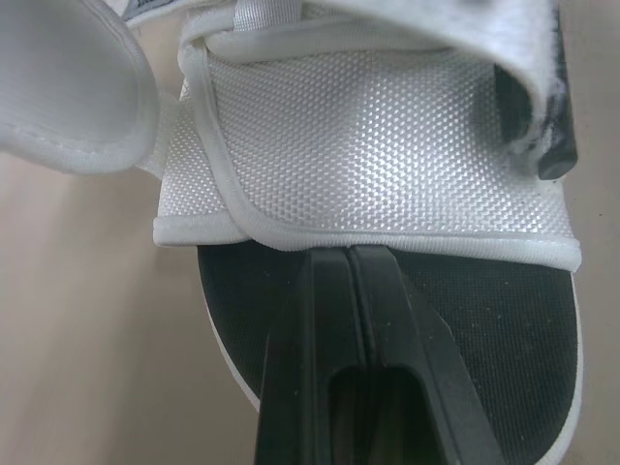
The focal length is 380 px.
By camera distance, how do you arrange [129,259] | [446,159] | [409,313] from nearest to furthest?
[409,313]
[446,159]
[129,259]

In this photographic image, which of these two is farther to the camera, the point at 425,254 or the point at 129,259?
the point at 129,259

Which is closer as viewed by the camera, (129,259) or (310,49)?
(310,49)

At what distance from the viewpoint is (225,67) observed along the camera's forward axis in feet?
0.352

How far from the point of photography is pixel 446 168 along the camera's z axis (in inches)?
3.41

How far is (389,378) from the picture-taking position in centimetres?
5.6

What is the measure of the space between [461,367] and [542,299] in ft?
0.134

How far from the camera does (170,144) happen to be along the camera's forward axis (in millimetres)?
110

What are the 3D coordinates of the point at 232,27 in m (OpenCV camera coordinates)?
(-0.022, -0.056, 0.103)

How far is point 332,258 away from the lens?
72 millimetres

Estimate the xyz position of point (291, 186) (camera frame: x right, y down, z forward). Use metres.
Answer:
(-0.005, -0.011, 0.091)

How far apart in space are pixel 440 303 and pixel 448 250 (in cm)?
1.2

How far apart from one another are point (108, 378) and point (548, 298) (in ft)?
0.424

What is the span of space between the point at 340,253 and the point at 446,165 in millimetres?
34

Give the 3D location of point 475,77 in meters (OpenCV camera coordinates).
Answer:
(0.038, -0.036, 0.089)

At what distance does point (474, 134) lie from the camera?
8.8cm

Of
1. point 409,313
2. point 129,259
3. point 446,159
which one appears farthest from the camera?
point 129,259

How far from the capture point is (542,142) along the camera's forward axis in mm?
79

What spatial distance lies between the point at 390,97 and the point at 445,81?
1.3 cm

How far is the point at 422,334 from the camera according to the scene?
0.198 feet

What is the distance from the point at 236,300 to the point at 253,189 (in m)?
0.028

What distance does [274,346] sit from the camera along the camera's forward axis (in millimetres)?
60
